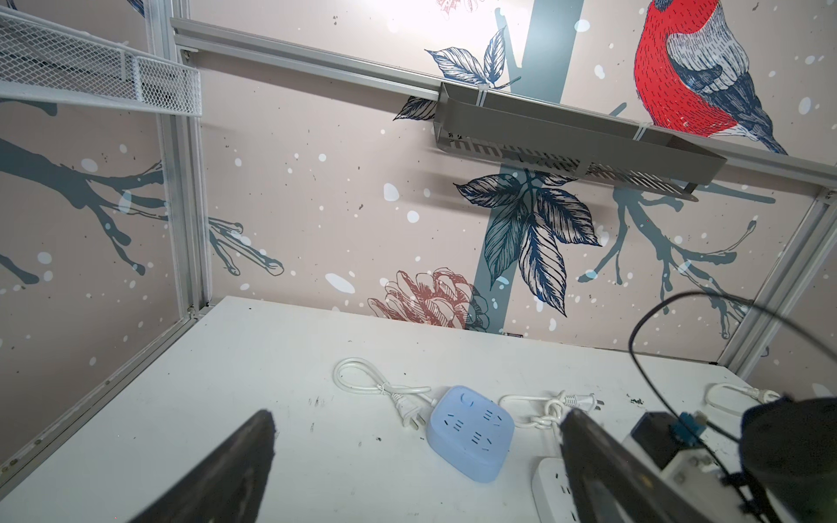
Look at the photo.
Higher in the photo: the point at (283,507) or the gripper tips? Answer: In the photo, the gripper tips appear higher than the point at (283,507).
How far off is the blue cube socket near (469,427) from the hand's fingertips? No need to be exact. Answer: The blue cube socket near (469,427) is 0.32 meters away.
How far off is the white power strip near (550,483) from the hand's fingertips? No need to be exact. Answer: The white power strip near (550,483) is 0.33 meters away.
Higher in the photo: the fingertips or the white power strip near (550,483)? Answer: The fingertips are higher in the photo.
